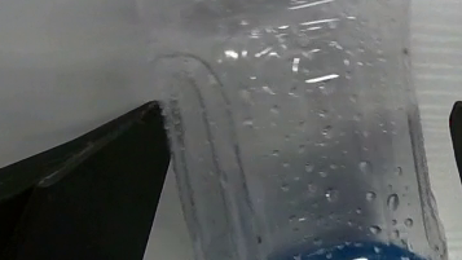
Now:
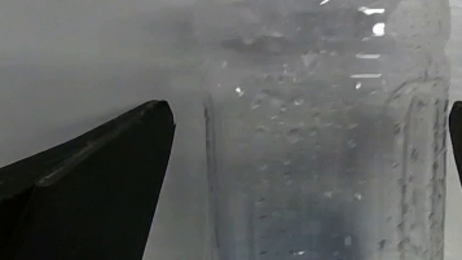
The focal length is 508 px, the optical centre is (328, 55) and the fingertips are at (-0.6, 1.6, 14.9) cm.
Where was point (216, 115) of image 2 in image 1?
[175, 93]
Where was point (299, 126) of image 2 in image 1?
[261, 94]
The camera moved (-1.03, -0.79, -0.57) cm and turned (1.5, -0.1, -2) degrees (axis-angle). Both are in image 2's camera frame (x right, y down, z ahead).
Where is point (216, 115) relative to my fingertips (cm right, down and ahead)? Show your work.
Same point in image 1: (175, 93)
Lens distortion: small
With the camera's turn undone = (175, 93) rotated by (-1.5, 0.1, 2) degrees = (174, 101)
Shift in x = 174 - 216 = -42 px
Pixels from centre = 174 - 328 = -154 px
Depth = (focal length * move right - pixels from centre * move ahead) / shift = (508 * (-1.03) - (-154) * (-0.57)) / (-42) = (-523.24 - 87.78) / (-42) = -611.02 / (-42) = 14.5 cm
Right of the camera = (x - centre x) * depth / focal length = (216 - 328) * 14.5 / 508 = -3.2 cm
Down from the camera = (y - centre y) * depth / focal length = (115 - 55) * 14.5 / 508 = 1.7 cm
Offset = (right, down, depth) - fingertips = (-3.2, 1.7, 14.5) - (-0.6, 1.6, 14.9) = (-2.6, 0.1, -0.4) cm
Would the fingertips close on that exact spot? maybe
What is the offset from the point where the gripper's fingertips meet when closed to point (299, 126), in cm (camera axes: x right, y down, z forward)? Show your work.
Same point in image 1: (261, 94)
Lens distortion: small
With the camera's turn undone = (261, 94) rotated by (-1.5, 0.1, 2) degrees = (260, 105)
Shift in x = 260 - 299 = -39 px
Pixels from centre = 260 - 328 = -68 px
Depth = (focal length * move right - pixels from centre * move ahead) / shift = (508 * (-1.03) - (-68) * (-0.57)) / (-39) = (-523.24 - 38.76) / (-39) = -562 / (-39) = 14.4 cm
Right of the camera = (x - centre x) * depth / focal length = (299 - 328) * 14.4 / 508 = -0.8 cm
Down from the camera = (y - centre y) * depth / focal length = (126 - 55) * 14.4 / 508 = 2.0 cm
Offset = (right, down, depth) - fingertips = (-0.8, 2.0, 14.4) - (-0.6, 1.6, 14.9) = (-0.2, 0.4, -0.5) cm
Would the fingertips close on that exact spot? yes
